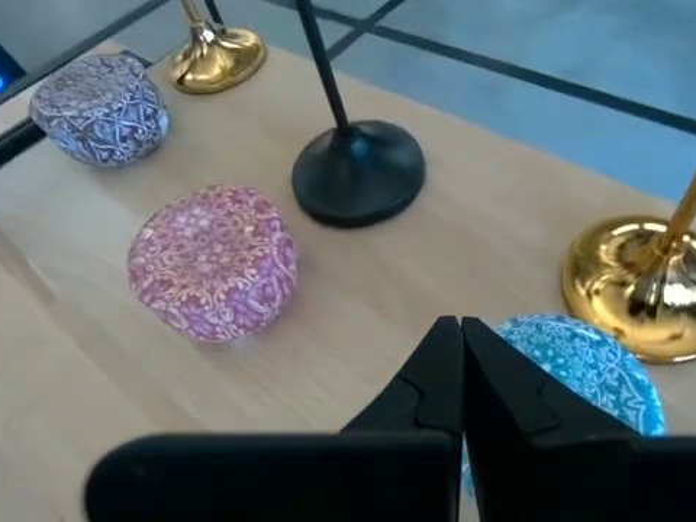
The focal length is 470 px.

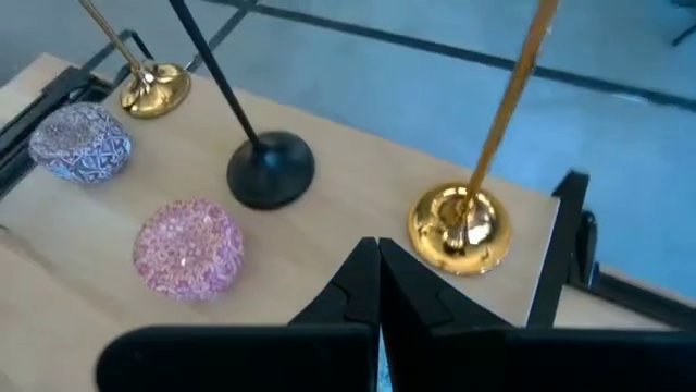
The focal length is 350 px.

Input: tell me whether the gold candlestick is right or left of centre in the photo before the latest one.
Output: left
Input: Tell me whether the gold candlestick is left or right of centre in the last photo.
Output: right
